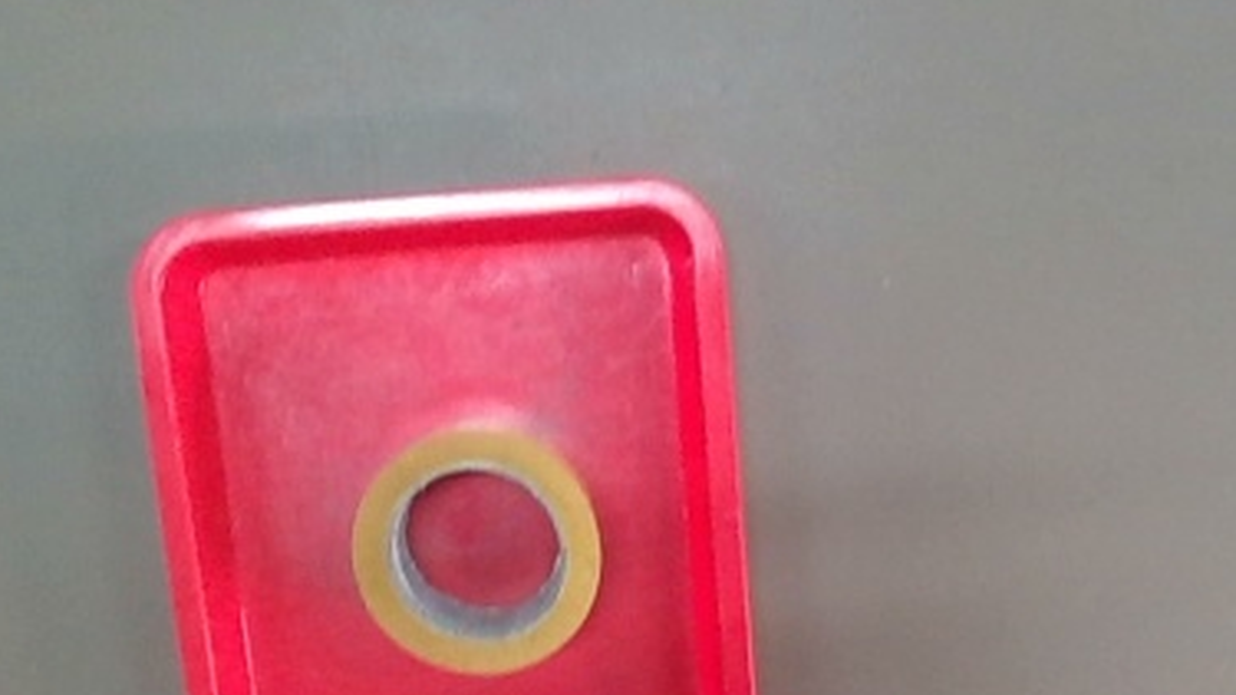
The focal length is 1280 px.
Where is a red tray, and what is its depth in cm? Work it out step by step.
Location: (440, 416)
Edge pixels: (172, 569), (740, 522)
Span in the image = √((740 - 172)² + (569 - 522)²) = 570 px
Actual span ≈ 26.4 cm
Depth = focal length × actual span / span in the image = 1280 × 26.4 / 570 = 59.3 cm
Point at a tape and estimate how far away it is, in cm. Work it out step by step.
Location: (463, 637)
Edge pixels: (354, 551), (601, 551)
Span in the image = 601 - 354 = 247 px
Actual span ≈ 11.2 cm
Depth = focal length × actual span / span in the image = 1280 × 11.2 / 247 = 58.0 cm
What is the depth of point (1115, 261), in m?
0.611
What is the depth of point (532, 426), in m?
0.610
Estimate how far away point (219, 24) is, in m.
0.573
